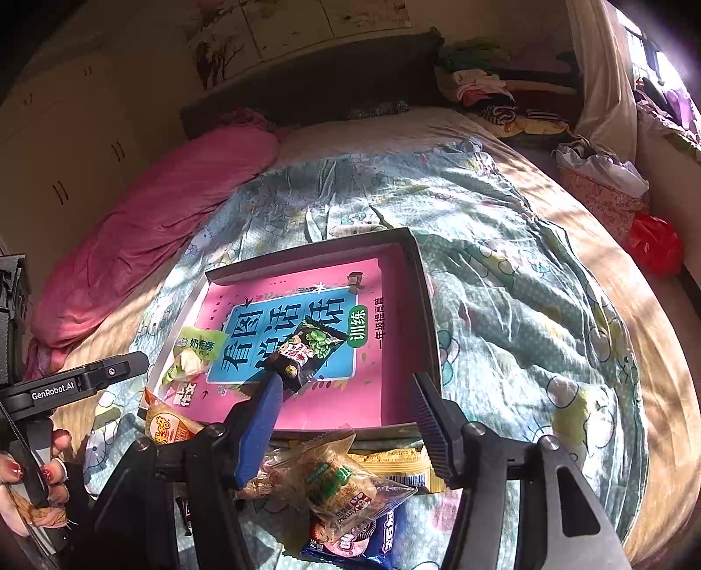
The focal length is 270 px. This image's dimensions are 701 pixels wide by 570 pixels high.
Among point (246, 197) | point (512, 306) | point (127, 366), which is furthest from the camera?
point (246, 197)

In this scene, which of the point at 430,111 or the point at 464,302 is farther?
the point at 430,111

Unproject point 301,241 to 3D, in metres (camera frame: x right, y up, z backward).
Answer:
(-0.071, 0.102, -0.408)

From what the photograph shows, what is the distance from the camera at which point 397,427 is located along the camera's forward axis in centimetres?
15.4

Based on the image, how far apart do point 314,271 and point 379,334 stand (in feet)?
0.445

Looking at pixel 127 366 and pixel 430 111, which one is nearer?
pixel 127 366

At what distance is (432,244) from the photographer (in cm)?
30.8

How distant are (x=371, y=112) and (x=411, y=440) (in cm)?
178.2

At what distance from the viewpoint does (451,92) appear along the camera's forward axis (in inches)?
44.39

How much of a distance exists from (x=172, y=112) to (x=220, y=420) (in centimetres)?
275.5

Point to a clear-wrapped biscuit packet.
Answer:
[338, 478]

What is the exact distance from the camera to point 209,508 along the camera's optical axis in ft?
0.144

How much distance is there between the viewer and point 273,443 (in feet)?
0.637

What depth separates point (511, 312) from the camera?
211 millimetres

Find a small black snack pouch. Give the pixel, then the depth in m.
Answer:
(307, 351), 0.224 m

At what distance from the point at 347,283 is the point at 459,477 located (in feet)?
0.840

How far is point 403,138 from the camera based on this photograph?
29.86 inches

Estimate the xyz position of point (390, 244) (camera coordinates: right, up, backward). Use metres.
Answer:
(0.051, 0.074, -0.312)

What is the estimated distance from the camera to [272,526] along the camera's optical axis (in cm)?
15.1
